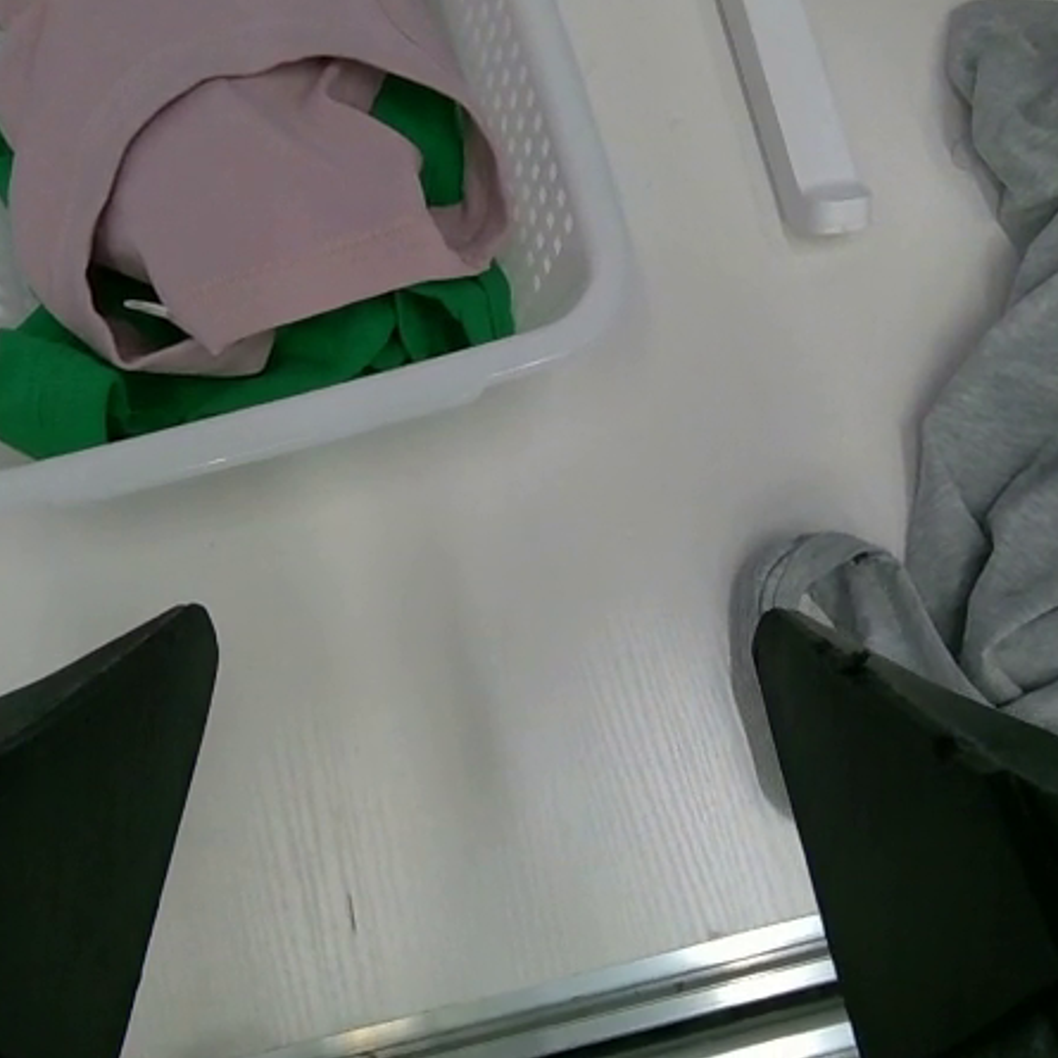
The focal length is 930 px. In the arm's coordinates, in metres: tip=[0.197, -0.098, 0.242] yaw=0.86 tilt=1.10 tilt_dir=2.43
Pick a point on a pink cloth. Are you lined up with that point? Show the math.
Pink cloth: pixel (215, 127)
Going straight down, the gripper lands at: (496, 691)
Error right in the picture: about -0.101 m
Error up in the picture: about 0.190 m
Picture right, in the arm's axes = (cos(yaw), sin(yaw)) = (cos(0.86), sin(0.86)) = (0.652, 0.758)
Picture up, in the arm's axes = (-sin(yaw), cos(yaw)) = (-0.758, 0.652)
Move = error right * picture right + error up * picture up = -0.101 * (0.652, 0.758) + 0.190 * (-0.758, 0.652) = (-0.210, 0.047) m
Goal = tip + move = (0.197, -0.098) + (-0.210, 0.047) = (-0.013, -0.051) m
Length of the move = sqrt((-0.210)^2 + 0.047^2) = 0.215 m
Lined up (within 0.02 m)? 0.215 >= 0.02, so no
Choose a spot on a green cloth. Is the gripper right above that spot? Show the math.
Green cloth: pixel (74, 374)
Going straight down, the gripper lands at: (496, 691)
Error right in the picture: about -0.150 m
Error up in the picture: about 0.105 m
Picture right, in the arm's axes = (cos(yaw), sin(yaw)) = (cos(0.86), sin(0.86)) = (0.652, 0.758)
Picture up, in the arm's axes = (-sin(yaw), cos(yaw)) = (-0.758, 0.652)
Move = error right * picture right + error up * picture up = -0.150 * (0.652, 0.758) + 0.105 * (-0.758, 0.652) = (-0.177, -0.045) m
Goal = tip + move = (0.197, -0.098) + (-0.177, -0.045) = (0.020, -0.143) m
Length of the move = sqrt((-0.177)^2 + (-0.045)^2) = 0.183 m
Lined up (within 0.02 m)? 0.183 >= 0.02, so no
